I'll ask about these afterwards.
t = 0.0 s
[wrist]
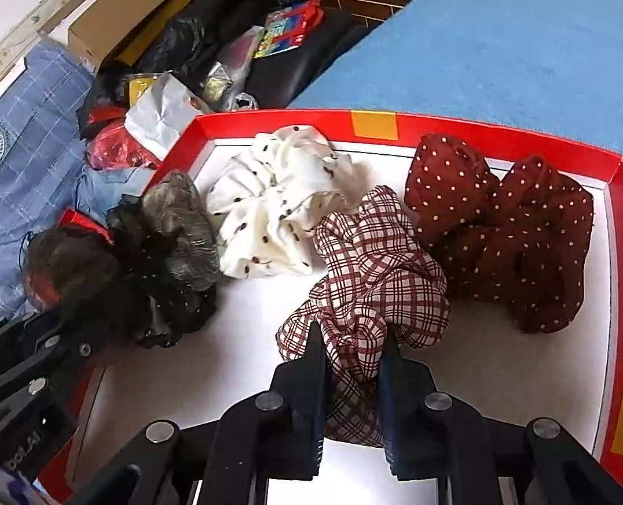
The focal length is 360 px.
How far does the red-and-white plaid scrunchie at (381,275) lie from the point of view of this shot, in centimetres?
11.9 centimetres.
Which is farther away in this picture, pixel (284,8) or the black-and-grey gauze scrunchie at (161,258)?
Pixel (284,8).
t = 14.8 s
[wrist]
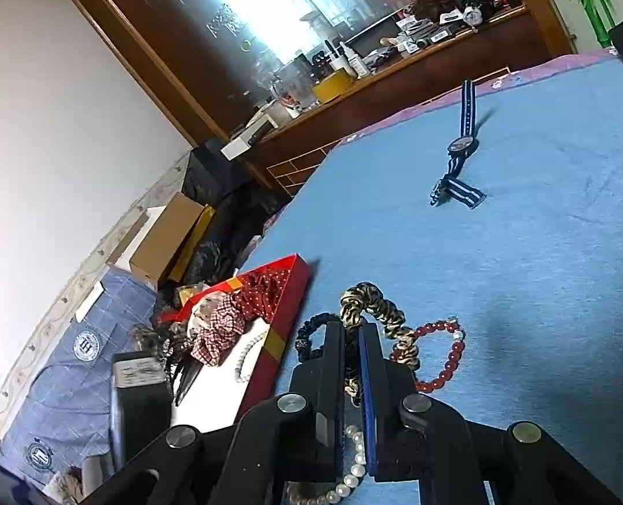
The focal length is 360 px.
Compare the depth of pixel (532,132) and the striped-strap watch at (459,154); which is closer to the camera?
Pixel (532,132).
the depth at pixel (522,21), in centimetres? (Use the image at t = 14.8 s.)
50.2 centimetres.
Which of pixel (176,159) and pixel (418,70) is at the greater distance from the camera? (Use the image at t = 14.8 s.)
Pixel (176,159).
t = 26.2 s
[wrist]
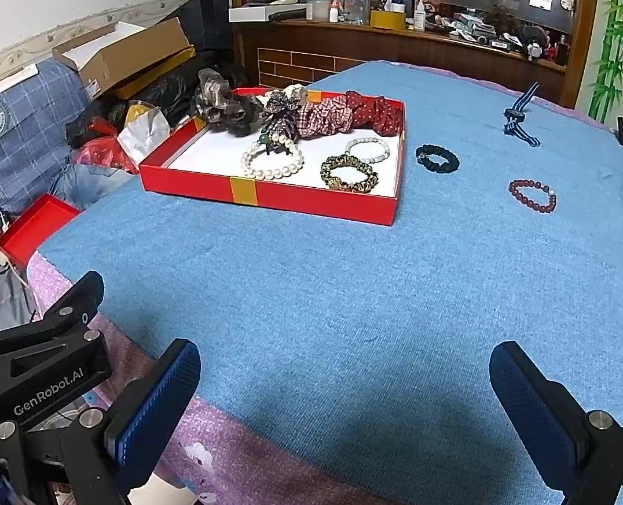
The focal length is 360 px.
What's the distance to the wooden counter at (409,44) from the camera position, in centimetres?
86.9 centimetres.
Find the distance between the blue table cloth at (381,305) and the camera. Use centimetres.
24.2 centimetres.
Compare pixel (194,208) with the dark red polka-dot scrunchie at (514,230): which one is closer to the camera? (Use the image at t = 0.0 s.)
The dark red polka-dot scrunchie at (514,230).
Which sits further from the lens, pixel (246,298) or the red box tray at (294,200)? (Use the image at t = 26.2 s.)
The red box tray at (294,200).
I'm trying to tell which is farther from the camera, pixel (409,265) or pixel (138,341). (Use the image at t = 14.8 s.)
Pixel (138,341).
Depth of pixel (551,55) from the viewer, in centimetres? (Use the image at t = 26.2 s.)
71.3 centimetres.
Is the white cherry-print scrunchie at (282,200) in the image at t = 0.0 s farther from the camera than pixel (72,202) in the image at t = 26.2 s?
No.
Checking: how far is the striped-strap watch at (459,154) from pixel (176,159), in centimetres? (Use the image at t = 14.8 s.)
165.6 centimetres.
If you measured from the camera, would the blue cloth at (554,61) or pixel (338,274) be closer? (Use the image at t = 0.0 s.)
Pixel (338,274).
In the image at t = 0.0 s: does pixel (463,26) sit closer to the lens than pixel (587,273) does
No.
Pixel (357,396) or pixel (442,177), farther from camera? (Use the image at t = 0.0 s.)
Pixel (442,177).
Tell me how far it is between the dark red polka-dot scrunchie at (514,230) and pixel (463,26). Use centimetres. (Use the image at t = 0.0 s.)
25.2 centimetres.
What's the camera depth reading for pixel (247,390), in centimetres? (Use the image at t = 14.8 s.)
31.6 centimetres.
